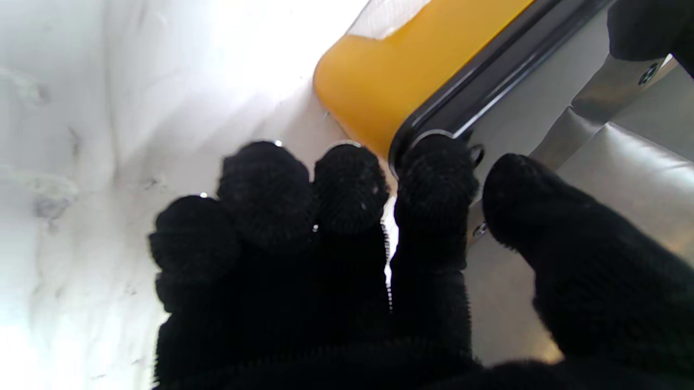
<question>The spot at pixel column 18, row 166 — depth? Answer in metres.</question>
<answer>0.094 metres, roughly.</answer>
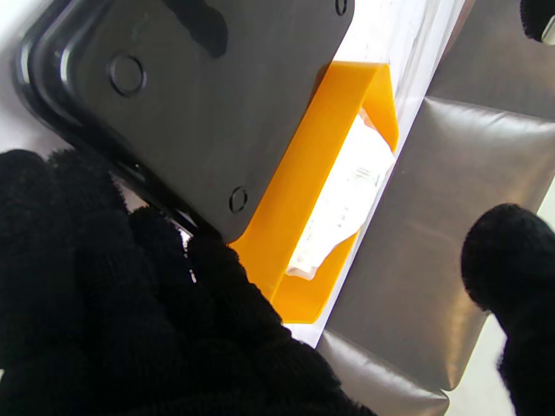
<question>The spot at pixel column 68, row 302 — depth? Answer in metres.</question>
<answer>0.059 metres, roughly.</answer>
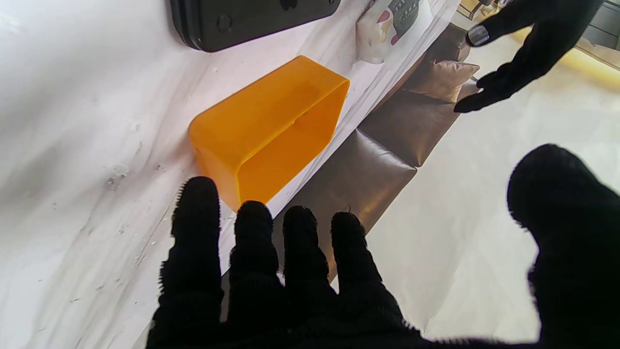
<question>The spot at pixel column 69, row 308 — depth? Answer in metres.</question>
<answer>0.230 metres, roughly.</answer>
